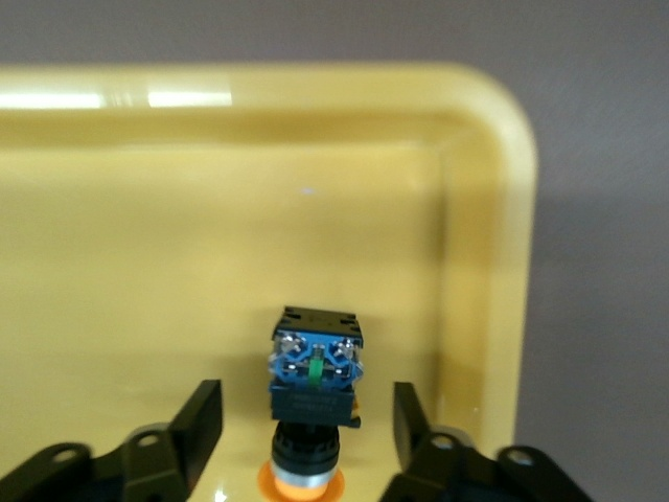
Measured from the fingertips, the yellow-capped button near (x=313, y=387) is 9 millimetres away.
